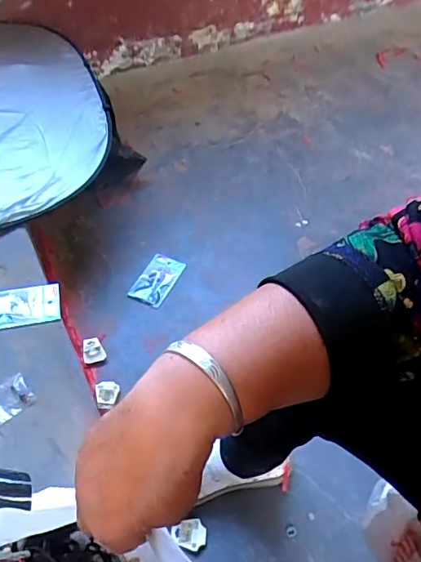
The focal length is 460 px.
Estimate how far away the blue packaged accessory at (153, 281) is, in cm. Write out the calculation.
Edge pixels: (171, 258), (141, 302)
Actual size ~ 11.8 cm
Size in pixels = sqrt((171 - 141)**2 + (302 - 258)**2) = 53 px
Depth = focal length * actual size / size in pixels = 460 * 11.8 / 53 = 102.4 cm
